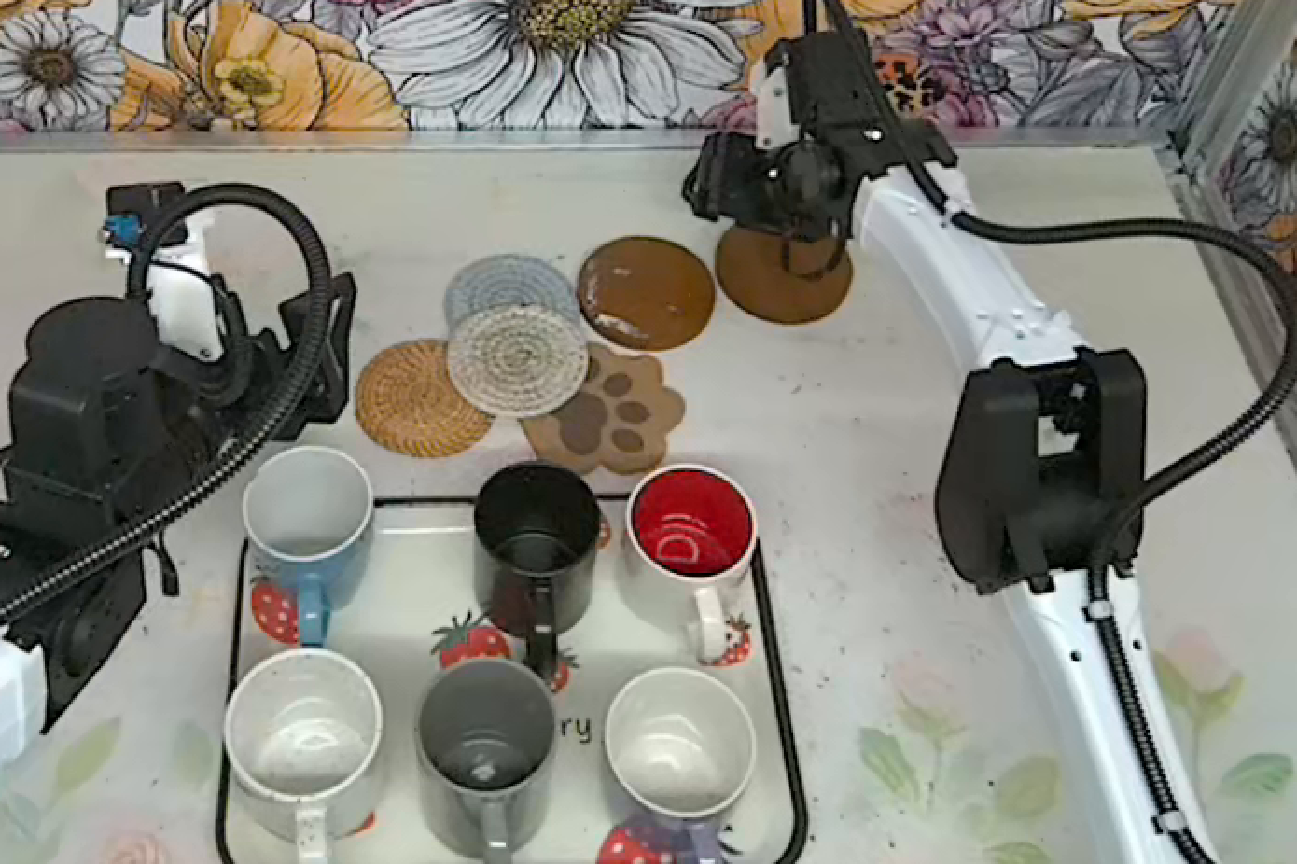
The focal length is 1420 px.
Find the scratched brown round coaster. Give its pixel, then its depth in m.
(644, 293), 1.146 m
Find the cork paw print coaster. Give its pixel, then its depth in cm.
(622, 415), 106.0 cm
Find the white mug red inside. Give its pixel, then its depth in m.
(687, 532), 0.965 m
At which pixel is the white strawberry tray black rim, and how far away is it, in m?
(418, 743), 0.787 m
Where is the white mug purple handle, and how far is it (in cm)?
(678, 745), 87.1 cm
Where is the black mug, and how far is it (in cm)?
(534, 527), 93.5 cm
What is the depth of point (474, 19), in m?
1.192
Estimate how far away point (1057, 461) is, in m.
0.775
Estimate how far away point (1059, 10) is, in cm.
120.0
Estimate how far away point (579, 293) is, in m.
1.134
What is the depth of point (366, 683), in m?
0.819
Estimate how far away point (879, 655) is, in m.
0.941
